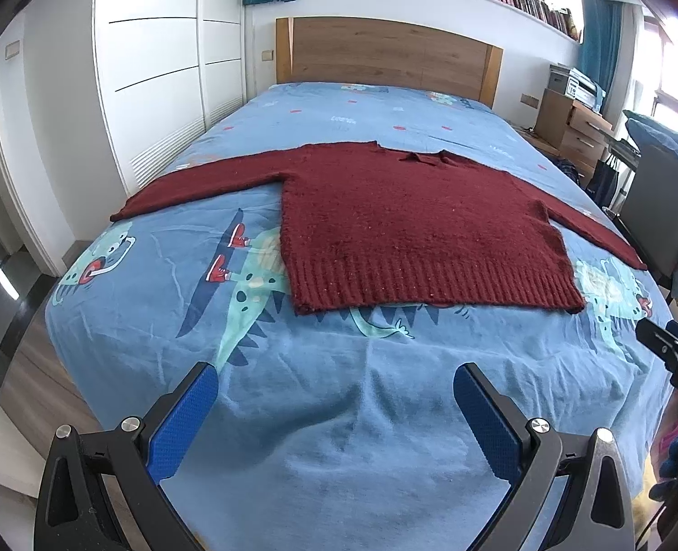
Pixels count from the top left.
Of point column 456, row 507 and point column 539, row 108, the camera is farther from point column 539, row 108.
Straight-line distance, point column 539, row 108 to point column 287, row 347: 239.7 centimeters.
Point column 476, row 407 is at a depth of 8.5 centimeters.
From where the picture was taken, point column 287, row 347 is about 23.2 centimeters away.
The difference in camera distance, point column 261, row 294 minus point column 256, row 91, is -132.9 centimeters.
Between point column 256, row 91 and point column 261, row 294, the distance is 195.1 centimeters.
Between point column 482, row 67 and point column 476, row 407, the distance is 217.5 centimeters.
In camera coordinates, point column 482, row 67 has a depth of 134.1 centimeters.
